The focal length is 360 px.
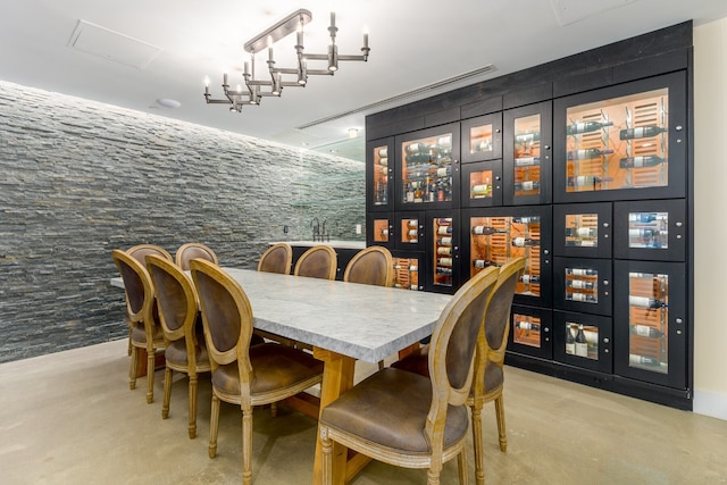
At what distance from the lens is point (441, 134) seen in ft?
11.1

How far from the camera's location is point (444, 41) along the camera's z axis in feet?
7.88

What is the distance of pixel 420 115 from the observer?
3.52 metres

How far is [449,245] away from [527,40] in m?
1.72

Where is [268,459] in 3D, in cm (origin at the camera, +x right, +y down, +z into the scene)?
(-47, 107, 178)

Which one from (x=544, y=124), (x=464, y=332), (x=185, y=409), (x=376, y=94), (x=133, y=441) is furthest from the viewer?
(x=376, y=94)

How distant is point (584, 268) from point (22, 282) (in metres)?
4.69

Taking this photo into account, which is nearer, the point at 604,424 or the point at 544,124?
the point at 604,424

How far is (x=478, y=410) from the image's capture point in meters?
1.56

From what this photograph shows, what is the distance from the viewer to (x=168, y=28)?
7.34 feet

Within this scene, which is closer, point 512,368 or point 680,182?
point 680,182

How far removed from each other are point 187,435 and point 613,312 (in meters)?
2.83

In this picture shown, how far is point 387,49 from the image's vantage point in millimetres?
2498

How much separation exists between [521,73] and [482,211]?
3.76 ft

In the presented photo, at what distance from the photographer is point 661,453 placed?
183 cm

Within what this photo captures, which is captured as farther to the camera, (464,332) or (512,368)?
(512,368)

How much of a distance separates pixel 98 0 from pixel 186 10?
1.47 ft

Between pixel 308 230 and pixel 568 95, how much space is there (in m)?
3.90

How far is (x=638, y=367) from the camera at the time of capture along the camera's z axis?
241 centimetres

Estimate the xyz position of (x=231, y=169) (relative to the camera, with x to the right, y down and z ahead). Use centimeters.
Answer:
(-171, -94, 464)

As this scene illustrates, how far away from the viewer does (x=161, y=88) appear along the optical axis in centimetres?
315

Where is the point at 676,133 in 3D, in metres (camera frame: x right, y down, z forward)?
(1.95, -0.68, 2.24)

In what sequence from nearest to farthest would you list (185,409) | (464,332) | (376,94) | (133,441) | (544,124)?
(464,332), (133,441), (185,409), (544,124), (376,94)
